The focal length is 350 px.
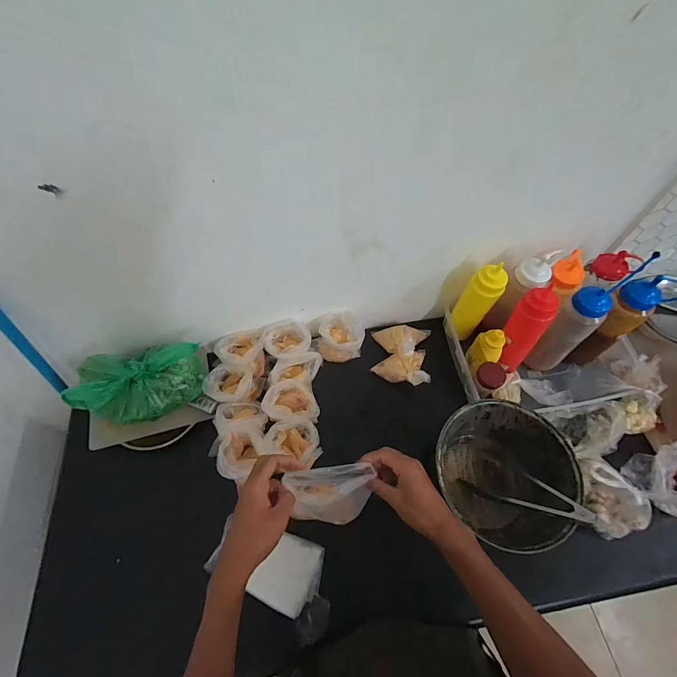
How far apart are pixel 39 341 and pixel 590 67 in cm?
96.8

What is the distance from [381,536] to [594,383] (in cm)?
56.9

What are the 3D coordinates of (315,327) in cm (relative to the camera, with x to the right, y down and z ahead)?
(-5.1, -2.5, 79.0)

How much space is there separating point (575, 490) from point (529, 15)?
666mm

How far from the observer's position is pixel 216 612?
1.143ft

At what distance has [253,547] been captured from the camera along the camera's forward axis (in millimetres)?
383

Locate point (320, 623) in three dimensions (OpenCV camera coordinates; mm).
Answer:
(-29, 464, 565)

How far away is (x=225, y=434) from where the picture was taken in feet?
2.175

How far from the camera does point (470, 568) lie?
41.3 centimetres

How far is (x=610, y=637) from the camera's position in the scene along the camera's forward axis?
3.735 ft

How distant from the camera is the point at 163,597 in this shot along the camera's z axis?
64.7cm

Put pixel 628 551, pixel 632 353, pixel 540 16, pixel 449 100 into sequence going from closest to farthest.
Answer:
pixel 540 16 → pixel 449 100 → pixel 628 551 → pixel 632 353

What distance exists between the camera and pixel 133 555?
2.131 ft

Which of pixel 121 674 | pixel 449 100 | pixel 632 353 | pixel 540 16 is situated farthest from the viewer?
pixel 632 353

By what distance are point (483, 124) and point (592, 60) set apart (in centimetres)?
13.2

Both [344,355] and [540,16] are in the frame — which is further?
[344,355]

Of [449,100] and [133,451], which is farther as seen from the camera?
[133,451]

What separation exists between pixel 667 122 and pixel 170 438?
3.324ft

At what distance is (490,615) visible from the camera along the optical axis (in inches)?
15.52

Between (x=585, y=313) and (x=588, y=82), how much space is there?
0.363 metres

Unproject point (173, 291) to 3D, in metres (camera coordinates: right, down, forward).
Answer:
(-0.363, -0.104, 0.763)

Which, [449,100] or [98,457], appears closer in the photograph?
[449,100]

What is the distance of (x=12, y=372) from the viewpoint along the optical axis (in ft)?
2.755
